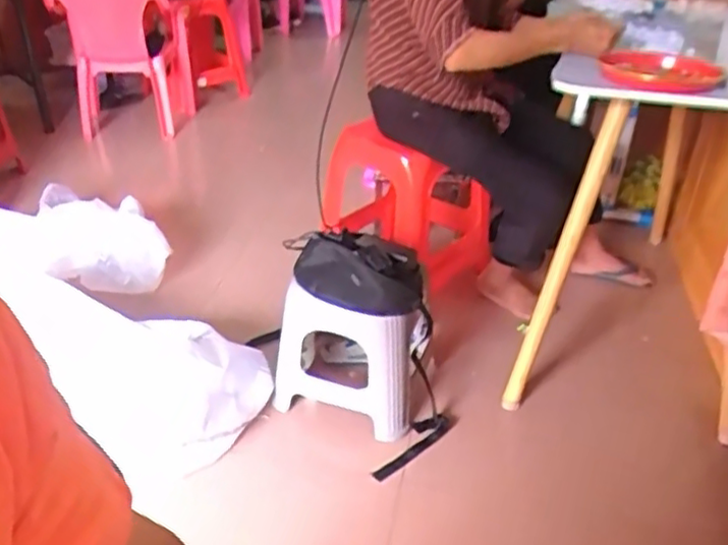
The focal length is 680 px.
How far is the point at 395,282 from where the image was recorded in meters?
1.31

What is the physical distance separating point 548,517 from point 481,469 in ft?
0.53

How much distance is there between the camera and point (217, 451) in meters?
1.34

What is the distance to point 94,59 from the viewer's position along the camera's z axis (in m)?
2.45

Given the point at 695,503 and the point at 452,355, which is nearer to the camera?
the point at 695,503

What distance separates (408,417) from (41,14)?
2.06 metres

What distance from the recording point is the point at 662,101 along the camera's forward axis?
114.8cm

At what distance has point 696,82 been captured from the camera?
45.80 inches

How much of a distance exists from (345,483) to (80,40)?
1.90 m

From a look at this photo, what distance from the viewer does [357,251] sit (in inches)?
53.37

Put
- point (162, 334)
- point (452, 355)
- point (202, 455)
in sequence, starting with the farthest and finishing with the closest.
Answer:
1. point (452, 355)
2. point (162, 334)
3. point (202, 455)

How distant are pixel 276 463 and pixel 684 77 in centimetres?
108.9

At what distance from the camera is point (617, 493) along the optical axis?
1398 millimetres

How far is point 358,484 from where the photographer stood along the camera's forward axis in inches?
54.54

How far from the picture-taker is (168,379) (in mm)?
1352

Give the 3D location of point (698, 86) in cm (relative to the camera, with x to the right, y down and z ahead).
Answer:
(57.7, -32.0, 117.0)

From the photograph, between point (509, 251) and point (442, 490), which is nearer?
point (442, 490)

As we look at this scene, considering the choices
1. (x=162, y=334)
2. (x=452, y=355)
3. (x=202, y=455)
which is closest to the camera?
(x=202, y=455)

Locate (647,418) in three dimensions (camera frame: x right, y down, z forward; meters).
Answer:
(0.645, 0.333, 1.549)

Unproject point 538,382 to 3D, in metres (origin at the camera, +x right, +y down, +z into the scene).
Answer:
(0.426, 0.270, 1.662)

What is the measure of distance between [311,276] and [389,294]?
0.16 m

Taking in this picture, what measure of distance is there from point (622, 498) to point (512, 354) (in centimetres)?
40.4
